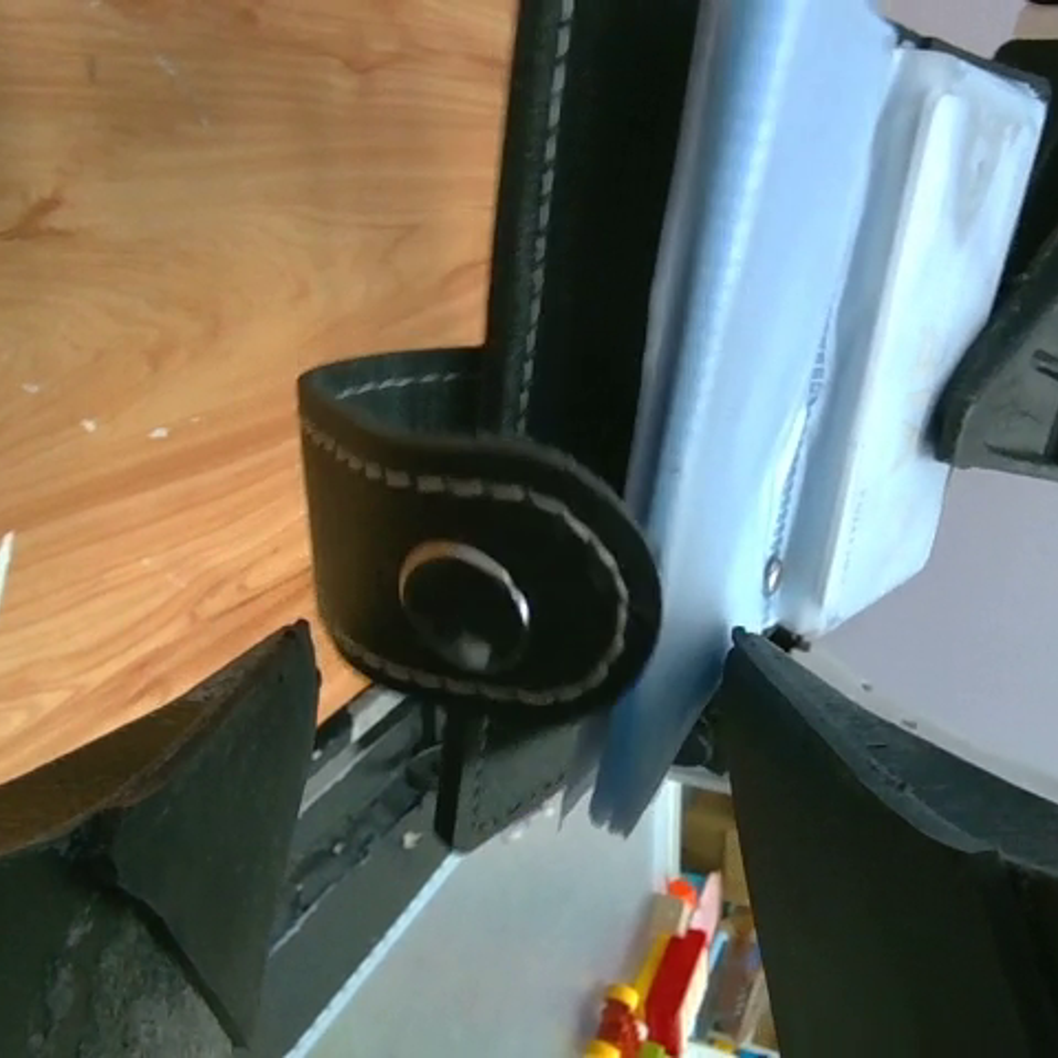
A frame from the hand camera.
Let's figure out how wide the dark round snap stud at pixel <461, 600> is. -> 1.3 centimetres
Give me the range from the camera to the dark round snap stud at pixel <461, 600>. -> 8.2 centimetres
